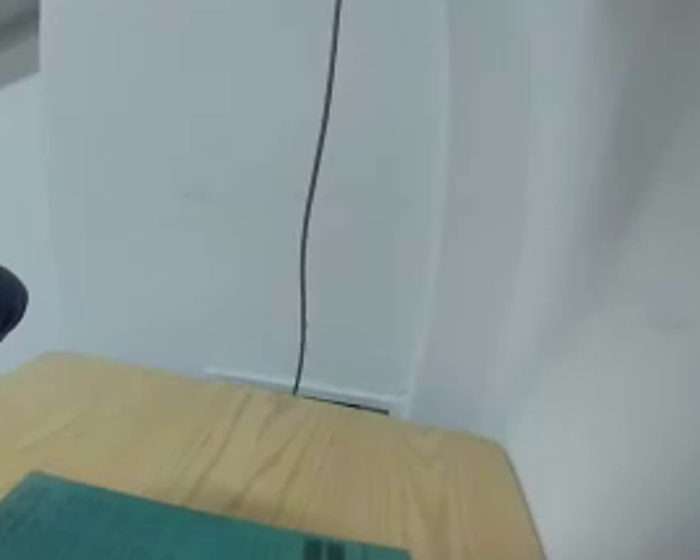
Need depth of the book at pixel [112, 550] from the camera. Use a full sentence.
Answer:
The book at pixel [112, 550] appears at a camera distance of 14.4 cm.
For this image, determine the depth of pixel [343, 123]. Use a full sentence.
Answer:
Seen from the camera, pixel [343, 123] lies at a depth of 58.5 cm.
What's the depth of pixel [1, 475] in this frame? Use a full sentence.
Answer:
The range from the camera to pixel [1, 475] is 20.0 cm.
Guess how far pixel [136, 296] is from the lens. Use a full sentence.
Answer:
The camera sees pixel [136, 296] at a depth of 63.4 cm.
